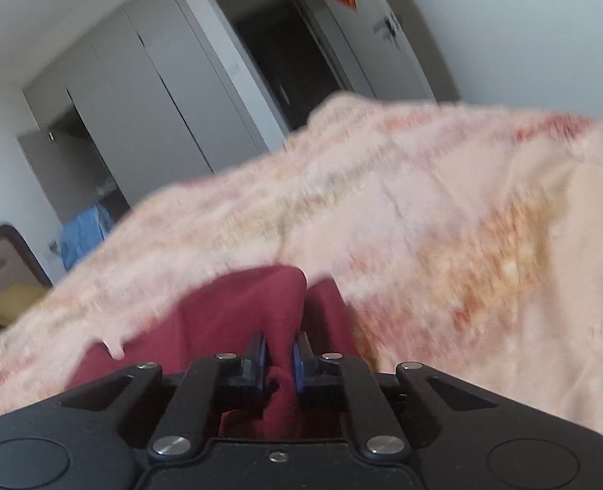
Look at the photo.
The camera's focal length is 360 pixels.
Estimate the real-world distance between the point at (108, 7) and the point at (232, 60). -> Roughly 1.32 m.
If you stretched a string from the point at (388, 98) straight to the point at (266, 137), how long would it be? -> Around 1.04 m.
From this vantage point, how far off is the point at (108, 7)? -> Maybe 2.38 m.
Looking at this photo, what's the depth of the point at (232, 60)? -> 2.65 m.
